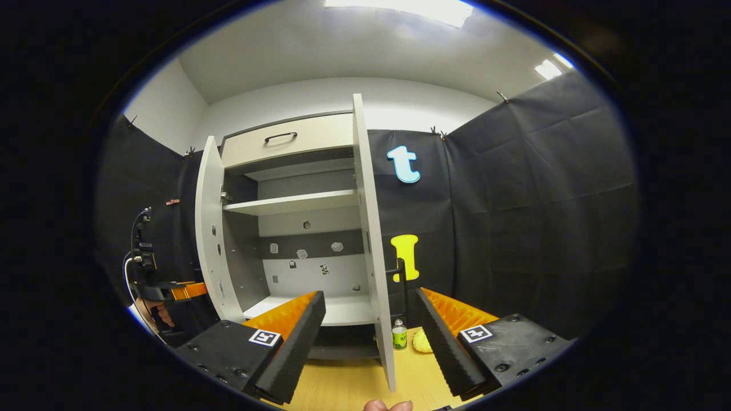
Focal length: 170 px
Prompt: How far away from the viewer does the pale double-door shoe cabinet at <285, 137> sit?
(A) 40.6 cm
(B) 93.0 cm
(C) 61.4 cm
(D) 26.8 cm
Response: A

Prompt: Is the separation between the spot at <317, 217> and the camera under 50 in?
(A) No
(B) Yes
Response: B

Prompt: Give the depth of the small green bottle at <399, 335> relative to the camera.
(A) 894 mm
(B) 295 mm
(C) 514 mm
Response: C

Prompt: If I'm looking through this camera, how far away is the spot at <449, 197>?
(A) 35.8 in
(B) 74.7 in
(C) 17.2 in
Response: A

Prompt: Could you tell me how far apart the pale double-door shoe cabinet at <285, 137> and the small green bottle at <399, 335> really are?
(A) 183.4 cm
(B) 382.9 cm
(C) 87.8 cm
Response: C

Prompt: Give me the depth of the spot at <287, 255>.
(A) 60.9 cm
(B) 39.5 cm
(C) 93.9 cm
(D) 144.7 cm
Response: A

